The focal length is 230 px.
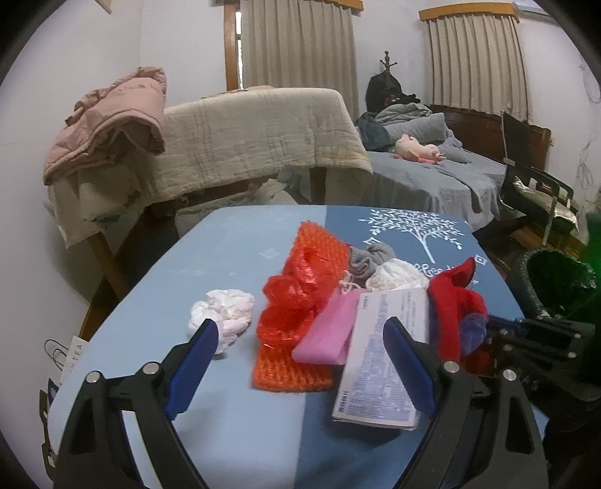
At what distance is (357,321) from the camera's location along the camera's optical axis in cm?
16.8

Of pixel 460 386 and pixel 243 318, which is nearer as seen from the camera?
pixel 460 386

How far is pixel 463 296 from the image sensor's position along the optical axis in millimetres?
155

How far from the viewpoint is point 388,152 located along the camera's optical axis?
146.2 centimetres

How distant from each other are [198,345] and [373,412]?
0.112 m

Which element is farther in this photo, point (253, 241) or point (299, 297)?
point (253, 241)

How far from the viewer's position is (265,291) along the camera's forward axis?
17.0 cm

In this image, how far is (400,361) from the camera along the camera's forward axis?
87mm

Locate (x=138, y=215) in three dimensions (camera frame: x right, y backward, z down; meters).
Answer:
(-1.348, -1.550, -0.338)

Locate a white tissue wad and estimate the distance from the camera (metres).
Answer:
(222,312), 0.211 metres

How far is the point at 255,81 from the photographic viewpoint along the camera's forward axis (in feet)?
6.333

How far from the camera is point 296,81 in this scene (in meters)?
2.060

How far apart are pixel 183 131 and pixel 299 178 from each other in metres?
1.525

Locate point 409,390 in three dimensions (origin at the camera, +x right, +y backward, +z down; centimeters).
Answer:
(4.5, -7.6, 5.5)

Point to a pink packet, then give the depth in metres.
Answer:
(327, 331), 0.169 metres

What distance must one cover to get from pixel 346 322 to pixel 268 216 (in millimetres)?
332

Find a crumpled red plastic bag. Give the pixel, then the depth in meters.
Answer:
(293, 301), 0.177 meters

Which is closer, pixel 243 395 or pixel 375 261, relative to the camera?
pixel 243 395

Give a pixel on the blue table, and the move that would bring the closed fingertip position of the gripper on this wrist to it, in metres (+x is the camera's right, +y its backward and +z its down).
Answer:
(233,421), offset (-0.053, -0.013, 0.098)

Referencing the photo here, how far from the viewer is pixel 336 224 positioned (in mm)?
413

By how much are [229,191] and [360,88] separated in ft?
7.044
